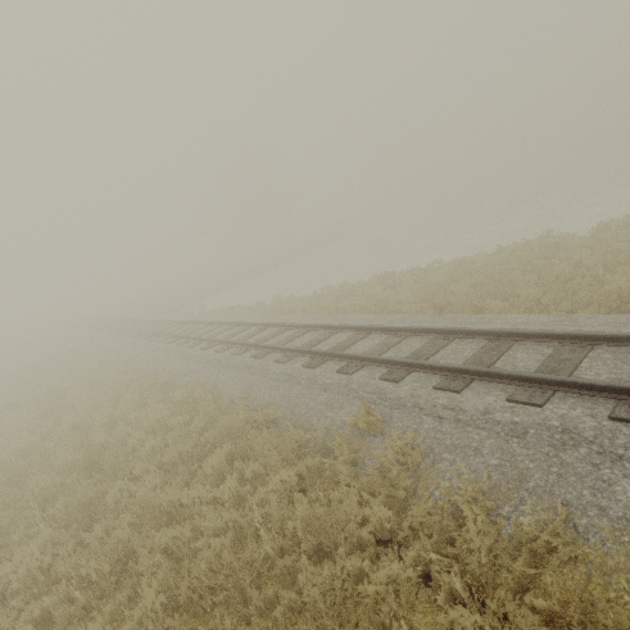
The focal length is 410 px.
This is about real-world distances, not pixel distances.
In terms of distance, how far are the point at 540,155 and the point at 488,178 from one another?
10164mm

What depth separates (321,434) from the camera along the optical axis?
24.1ft

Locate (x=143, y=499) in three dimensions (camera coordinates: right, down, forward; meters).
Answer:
(-3.07, 3.29, 7.10)

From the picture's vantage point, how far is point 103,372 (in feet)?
57.8

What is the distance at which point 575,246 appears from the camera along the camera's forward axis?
13.3m

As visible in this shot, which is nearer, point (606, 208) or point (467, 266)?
point (467, 266)

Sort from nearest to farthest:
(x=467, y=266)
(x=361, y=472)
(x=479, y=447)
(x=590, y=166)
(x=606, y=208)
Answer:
(x=479, y=447) → (x=361, y=472) → (x=467, y=266) → (x=606, y=208) → (x=590, y=166)

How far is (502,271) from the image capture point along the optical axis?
531 inches

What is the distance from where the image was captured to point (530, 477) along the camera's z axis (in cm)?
489

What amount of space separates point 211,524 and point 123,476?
3365 mm

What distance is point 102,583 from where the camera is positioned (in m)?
5.53

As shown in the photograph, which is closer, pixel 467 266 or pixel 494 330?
pixel 494 330

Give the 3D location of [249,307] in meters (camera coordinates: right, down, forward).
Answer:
(-3.27, -0.38, 20.01)

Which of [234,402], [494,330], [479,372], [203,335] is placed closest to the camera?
[479,372]

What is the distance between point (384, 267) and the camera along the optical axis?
24706mm

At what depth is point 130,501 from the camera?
7.16m

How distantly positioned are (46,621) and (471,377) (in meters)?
7.13

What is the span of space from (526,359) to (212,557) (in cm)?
578

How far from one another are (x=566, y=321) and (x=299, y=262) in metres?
32.0

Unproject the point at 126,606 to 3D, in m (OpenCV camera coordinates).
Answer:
(-2.38, 3.65, 4.99)

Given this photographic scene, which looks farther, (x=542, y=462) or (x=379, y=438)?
(x=379, y=438)
